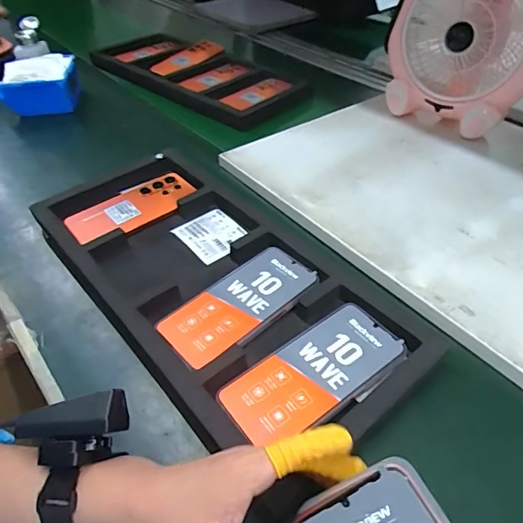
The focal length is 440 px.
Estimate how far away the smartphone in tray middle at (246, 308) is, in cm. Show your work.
Opposite edges: (175, 351), (302, 265)
Actual size ≈ 16.1 cm
Apparent size = √((302 − 175)² + (351 − 265)²) = 153 px
Depth = focal length × actual size / apparent size = 440 × 16.1 / 153 = 46.3 cm
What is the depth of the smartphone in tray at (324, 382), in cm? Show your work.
Opposite edges: (240, 428), (386, 329)
Actual size ≈ 16.1 cm
Apparent size = √((386 − 240)² + (428 − 329)²) = 176 px
Depth = focal length × actual size / apparent size = 440 × 16.1 / 176 = 40.3 cm
